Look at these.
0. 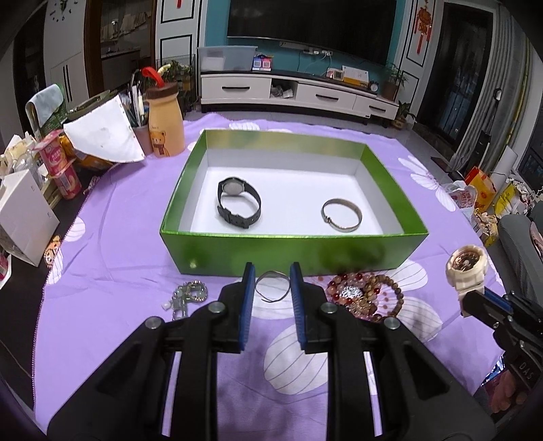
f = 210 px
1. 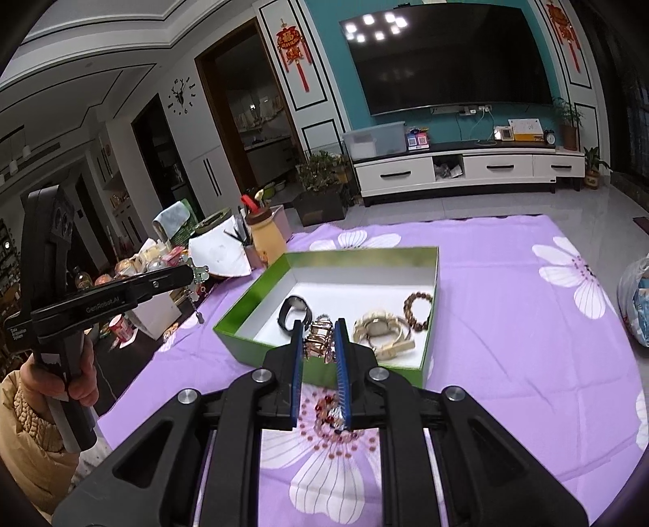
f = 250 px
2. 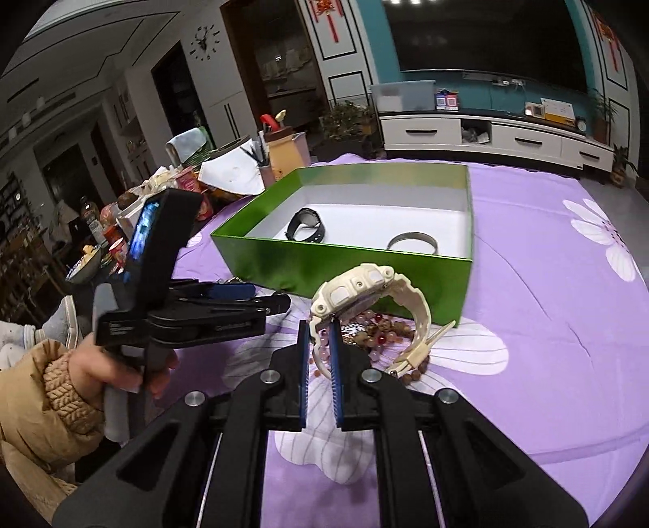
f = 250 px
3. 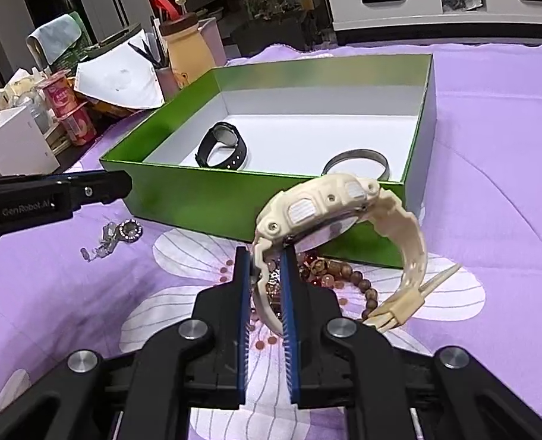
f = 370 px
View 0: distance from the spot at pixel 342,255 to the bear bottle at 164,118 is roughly 356 millimetres
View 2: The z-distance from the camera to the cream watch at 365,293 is 128 millimetres.
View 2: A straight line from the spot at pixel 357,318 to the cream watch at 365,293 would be 98 millimetres long.
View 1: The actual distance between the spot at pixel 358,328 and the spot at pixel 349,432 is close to 133 millimetres.
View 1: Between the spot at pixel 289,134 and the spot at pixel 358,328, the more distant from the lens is the spot at pixel 289,134.
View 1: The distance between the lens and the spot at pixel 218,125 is 2295 millimetres.
